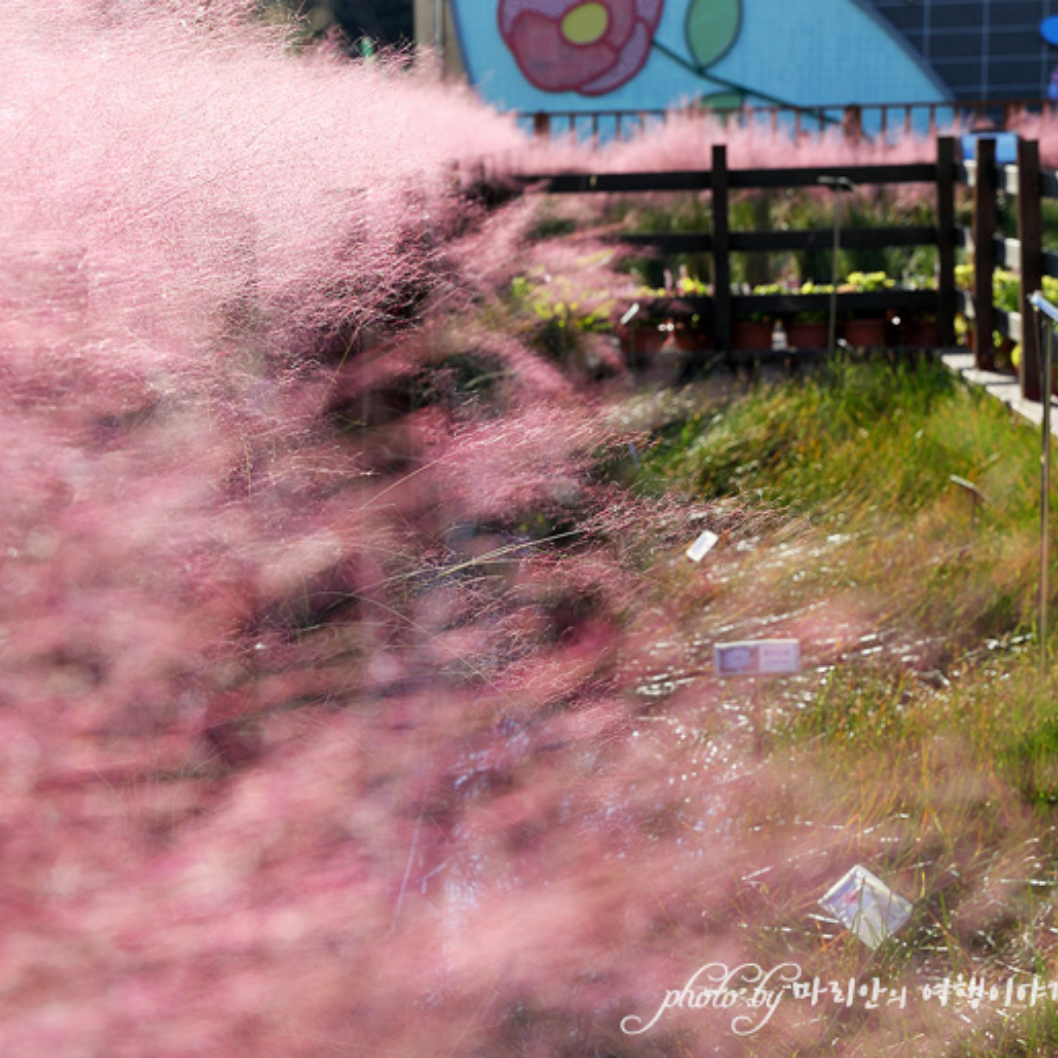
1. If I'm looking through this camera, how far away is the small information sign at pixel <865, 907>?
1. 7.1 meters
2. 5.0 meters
2. 5.0 meters
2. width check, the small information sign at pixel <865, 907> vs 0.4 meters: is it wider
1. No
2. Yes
1. No
